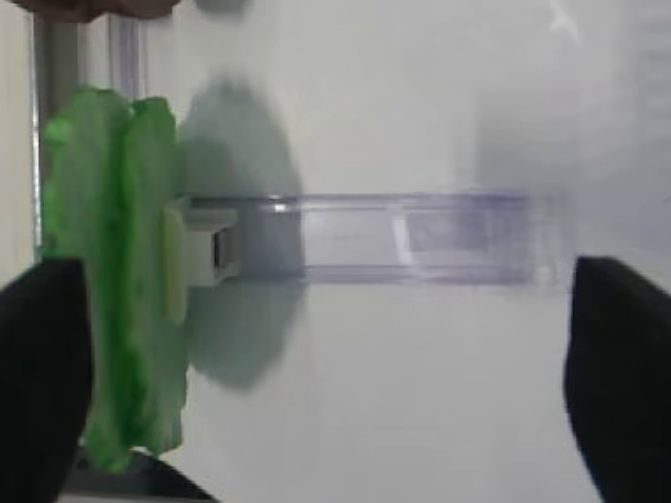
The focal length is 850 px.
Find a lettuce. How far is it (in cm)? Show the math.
Pixel: (123, 271)
Opposite edges: (103, 91), (123, 467)
Span in pixels = sqrt((123 - 103)**2 + (467 - 91)**2) = 377 px
Actual span ~ 11.2 cm
Depth = focal length * actual span / span in pixels = 850 * 11.2 / 377 = 25.3 cm
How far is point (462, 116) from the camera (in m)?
0.32
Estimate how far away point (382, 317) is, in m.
0.33
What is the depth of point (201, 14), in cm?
34.1
